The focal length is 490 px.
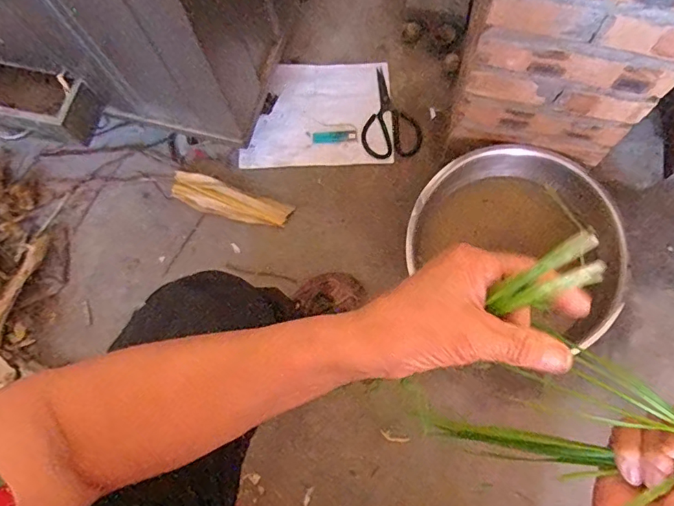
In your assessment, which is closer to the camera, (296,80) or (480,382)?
(480,382)

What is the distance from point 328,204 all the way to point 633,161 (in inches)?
20.96

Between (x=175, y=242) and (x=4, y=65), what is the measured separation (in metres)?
0.33

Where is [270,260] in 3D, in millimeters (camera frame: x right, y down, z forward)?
(-112, 14, 846)

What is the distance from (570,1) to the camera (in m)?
0.48

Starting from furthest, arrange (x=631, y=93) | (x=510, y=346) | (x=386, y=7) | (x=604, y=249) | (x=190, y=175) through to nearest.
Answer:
(x=386, y=7) → (x=190, y=175) → (x=604, y=249) → (x=631, y=93) → (x=510, y=346)

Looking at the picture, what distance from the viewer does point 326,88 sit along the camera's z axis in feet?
2.88

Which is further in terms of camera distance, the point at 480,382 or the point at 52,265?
the point at 52,265

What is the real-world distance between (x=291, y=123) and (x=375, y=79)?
172mm

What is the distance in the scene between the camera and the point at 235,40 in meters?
0.69

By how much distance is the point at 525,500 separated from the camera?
707 millimetres

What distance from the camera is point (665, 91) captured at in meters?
0.57

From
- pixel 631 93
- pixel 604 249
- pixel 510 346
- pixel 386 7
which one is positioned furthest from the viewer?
pixel 386 7

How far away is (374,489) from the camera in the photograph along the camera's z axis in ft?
2.42

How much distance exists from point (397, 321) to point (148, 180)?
701mm

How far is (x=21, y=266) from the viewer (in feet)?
2.67

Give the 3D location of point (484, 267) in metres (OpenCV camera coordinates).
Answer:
(0.084, 0.008, 0.276)

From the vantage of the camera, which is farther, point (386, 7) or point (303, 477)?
point (386, 7)

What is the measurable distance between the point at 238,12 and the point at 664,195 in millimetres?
752

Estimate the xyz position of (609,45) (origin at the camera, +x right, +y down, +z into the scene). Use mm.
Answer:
(301, -230, 524)

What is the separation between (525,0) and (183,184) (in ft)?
1.86

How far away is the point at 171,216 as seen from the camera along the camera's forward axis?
82.8 centimetres

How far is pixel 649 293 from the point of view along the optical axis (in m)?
0.78
